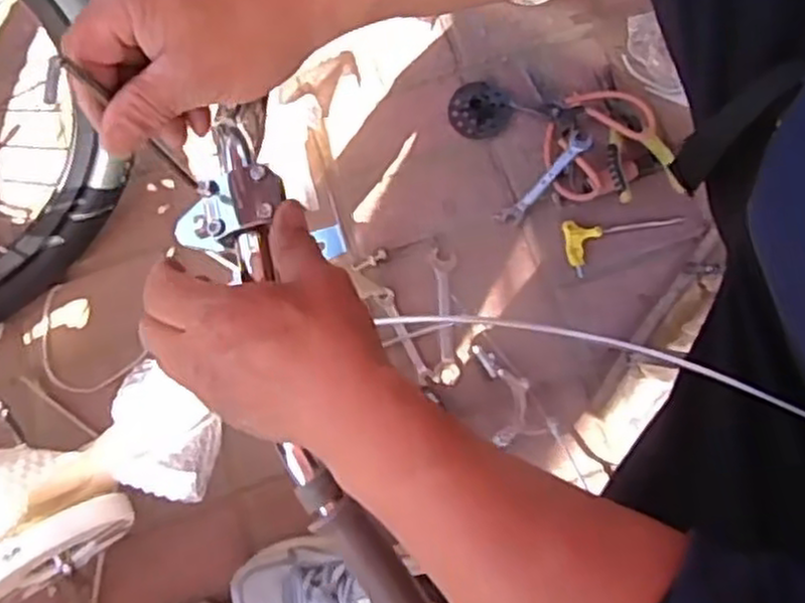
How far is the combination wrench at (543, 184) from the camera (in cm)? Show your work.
Edges: (589, 133), (503, 221)
Real span parallel to the image plane ~ 14.9 cm
Span in the image = sqrt((589 - 503)**2 + (221 - 133)**2) = 123 px
Focal length ~ 750 px
Distance = focal length * real span / span in the image = 750 * 14.9 / 123 = 90.9 cm
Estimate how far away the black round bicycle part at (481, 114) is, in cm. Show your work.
Edges: (447, 111), (515, 111)
Real span parallel to the image plane ~ 8.6 cm
Span in the image = 515 - 447 = 68 px
Distance = focal length * real span / span in the image = 750 * 8.6 / 68 = 94.9 cm
